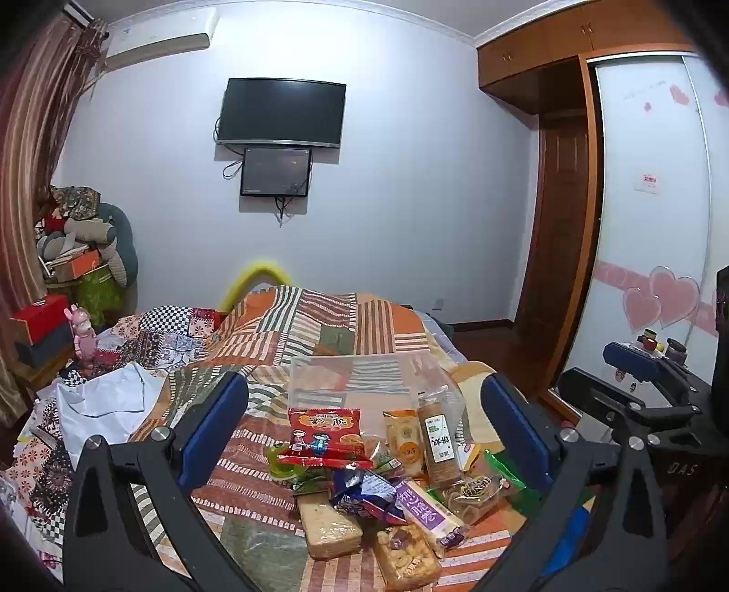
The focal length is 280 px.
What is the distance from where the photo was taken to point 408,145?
1.655m

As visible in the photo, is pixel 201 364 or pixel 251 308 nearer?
pixel 201 364

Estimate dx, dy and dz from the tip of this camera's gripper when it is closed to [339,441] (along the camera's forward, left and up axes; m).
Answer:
(0.130, 0.026, -0.117)

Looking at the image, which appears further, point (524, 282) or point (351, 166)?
point (524, 282)

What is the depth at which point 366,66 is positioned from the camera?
138.8 centimetres

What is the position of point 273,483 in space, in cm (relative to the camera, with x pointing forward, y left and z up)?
(28.7, 11.9, -24.5)

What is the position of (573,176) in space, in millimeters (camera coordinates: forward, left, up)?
(1592, -1627, 924)

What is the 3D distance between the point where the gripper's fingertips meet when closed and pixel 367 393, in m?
0.396

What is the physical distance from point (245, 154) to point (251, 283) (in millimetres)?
779

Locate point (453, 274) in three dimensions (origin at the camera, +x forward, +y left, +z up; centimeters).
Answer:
(207.8, -68.0, 15.0)

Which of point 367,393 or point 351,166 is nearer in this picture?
point 367,393

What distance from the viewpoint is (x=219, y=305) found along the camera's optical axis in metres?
1.613

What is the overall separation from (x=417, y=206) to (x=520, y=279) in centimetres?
123.3

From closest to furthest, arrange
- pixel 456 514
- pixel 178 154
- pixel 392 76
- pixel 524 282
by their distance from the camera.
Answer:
pixel 456 514 → pixel 178 154 → pixel 392 76 → pixel 524 282

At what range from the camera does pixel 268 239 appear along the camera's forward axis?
159.7 cm

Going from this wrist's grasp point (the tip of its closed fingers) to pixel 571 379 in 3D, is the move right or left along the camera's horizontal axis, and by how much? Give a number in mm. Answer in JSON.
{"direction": "right", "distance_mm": 112}

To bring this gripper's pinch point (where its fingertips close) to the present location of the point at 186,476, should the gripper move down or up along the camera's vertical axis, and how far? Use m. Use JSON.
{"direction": "down", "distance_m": 0.020}

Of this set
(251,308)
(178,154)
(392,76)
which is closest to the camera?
(251,308)

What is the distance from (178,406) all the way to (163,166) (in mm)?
1536

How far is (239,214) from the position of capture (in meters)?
1.495

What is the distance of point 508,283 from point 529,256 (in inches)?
12.32

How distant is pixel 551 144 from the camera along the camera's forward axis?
5.691 feet

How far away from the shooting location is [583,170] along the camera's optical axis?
1.488m

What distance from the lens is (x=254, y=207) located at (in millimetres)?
1509

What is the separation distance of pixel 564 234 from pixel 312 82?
2086mm

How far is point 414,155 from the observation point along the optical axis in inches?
66.59

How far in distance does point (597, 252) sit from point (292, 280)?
5.800 ft
